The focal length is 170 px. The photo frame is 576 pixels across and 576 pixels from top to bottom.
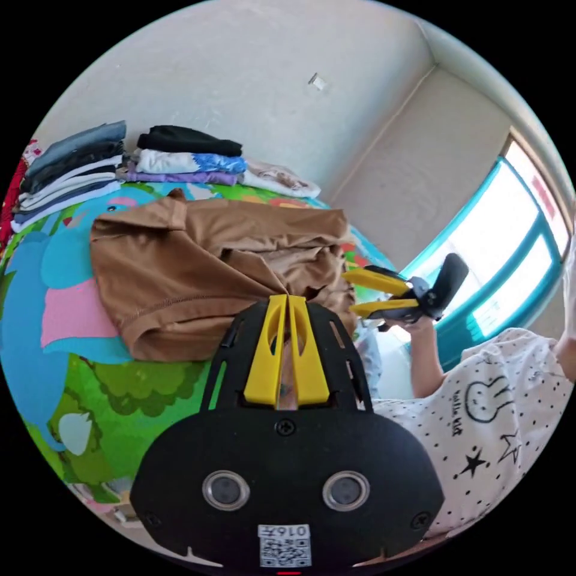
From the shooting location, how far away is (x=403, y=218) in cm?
141.1

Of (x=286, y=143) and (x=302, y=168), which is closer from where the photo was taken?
(x=286, y=143)

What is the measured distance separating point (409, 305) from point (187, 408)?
32.6 centimetres

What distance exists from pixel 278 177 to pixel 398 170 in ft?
4.855

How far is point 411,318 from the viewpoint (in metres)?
0.222

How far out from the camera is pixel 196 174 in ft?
1.510

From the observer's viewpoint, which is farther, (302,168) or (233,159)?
(302,168)

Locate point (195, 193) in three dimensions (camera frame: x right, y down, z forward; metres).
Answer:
(-0.305, -0.321, 0.442)

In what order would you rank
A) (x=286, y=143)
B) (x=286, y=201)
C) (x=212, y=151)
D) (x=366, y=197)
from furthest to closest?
1. (x=366, y=197)
2. (x=286, y=143)
3. (x=286, y=201)
4. (x=212, y=151)

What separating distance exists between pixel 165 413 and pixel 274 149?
1348 millimetres

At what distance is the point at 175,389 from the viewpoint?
0.152 metres

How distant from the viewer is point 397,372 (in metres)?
1.484

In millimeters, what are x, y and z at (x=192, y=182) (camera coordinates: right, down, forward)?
(-356, -403, 481)

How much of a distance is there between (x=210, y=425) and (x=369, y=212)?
2031 mm

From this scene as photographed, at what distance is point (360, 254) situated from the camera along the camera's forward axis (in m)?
0.686

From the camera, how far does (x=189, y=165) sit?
41.1 centimetres

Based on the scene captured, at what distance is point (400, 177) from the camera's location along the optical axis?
1.274 m

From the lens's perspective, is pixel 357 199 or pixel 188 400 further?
pixel 357 199

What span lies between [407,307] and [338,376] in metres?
0.215

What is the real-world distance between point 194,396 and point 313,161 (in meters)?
1.621

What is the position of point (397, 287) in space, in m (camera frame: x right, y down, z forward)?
(0.176, -0.008, 0.243)

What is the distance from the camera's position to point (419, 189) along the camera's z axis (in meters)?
1.202

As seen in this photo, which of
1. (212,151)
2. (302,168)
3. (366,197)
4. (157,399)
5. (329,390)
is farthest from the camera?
(366,197)
